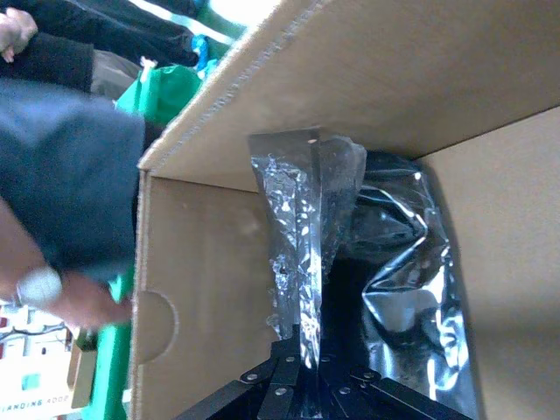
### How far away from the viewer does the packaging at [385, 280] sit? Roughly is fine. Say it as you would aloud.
twenty-two centimetres

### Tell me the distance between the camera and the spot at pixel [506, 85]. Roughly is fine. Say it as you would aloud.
fifteen centimetres

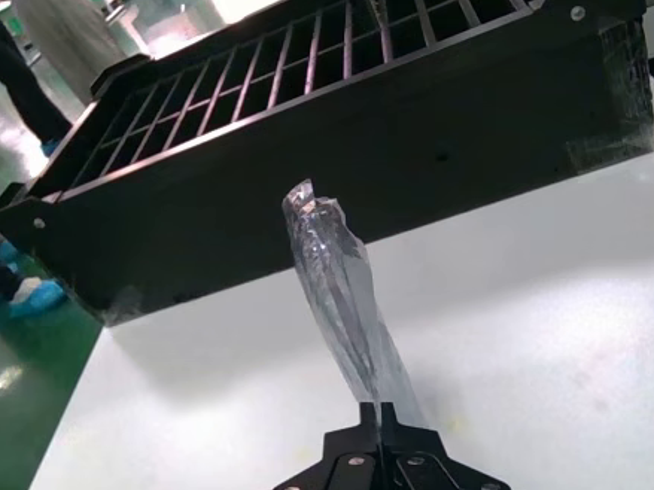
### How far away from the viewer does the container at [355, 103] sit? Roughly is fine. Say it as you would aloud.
forty-four centimetres

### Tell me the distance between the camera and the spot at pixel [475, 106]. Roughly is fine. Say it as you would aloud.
forty-four centimetres

